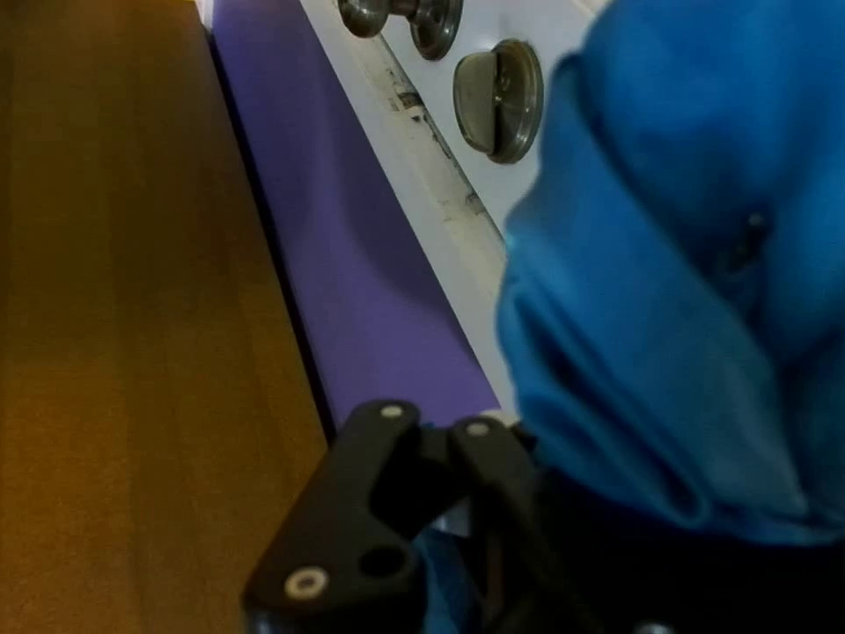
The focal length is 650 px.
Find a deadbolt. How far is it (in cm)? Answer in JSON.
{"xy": [497, 76], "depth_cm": 33.8}
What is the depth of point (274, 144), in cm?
83.2
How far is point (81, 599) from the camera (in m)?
0.487
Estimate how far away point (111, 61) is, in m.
0.995
